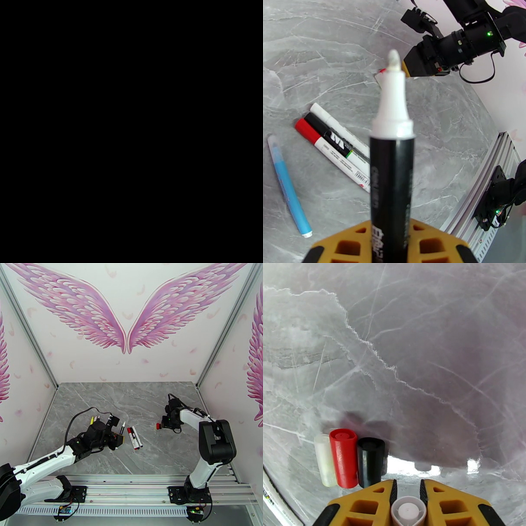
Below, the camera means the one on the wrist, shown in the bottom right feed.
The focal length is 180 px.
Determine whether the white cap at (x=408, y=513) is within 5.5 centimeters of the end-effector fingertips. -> Yes
